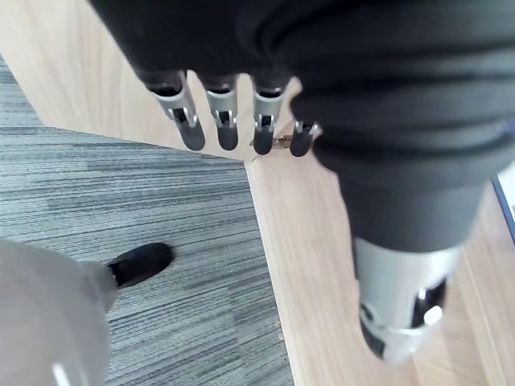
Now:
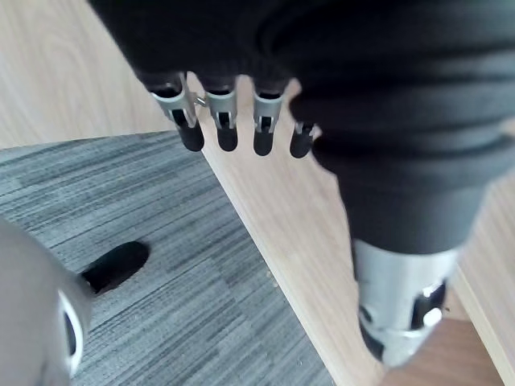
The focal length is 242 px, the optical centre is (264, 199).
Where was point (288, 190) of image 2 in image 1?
[320, 244]
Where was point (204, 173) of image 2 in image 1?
[245, 203]
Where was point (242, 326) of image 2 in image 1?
[236, 372]
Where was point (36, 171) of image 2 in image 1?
[104, 160]
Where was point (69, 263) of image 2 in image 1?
[101, 251]
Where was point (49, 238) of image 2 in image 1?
[92, 222]
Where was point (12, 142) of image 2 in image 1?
[99, 131]
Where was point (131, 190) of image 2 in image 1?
[178, 200]
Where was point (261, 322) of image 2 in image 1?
[256, 373]
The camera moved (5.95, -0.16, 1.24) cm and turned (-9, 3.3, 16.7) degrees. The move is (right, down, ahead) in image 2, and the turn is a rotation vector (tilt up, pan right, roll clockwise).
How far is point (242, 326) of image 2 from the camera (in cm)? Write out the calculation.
Match in image 1: (236, 372)
Lens distortion: small
With the camera's turn undone = (236, 372) rotated by (9, -3.3, -16.7) degrees = (267, 323)
Disparity in x = 267 - 242 = 25 px
Pixels from centre = 267 - 264 = 3 px
Depth = (focal length * move right - pixels from centre * move ahead) / disparity = (242 * 5.95 - 3 * 1.24) / 25 = (1439.9 - 3.72) / 25 = 1436.18 / 25 = 57.4 cm
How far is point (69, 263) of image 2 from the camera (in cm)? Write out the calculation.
Match in image 1: (101, 251)
Lens distortion: small
With the camera's turn undone = (101, 251) rotated by (9, -3.3, -16.7) degrees = (103, 260)
Disparity in x = 103 - 69 = 34 px
Pixels from centre = 103 - 264 = -161 px
Depth = (focal length * move right - pixels from centre * move ahead) / disparity = (242 * 5.95 - (-161) * 1.24) / 34 = (1439.9 - (-199.64)) / 34 = 1639.54 / 34 = 48.2 cm
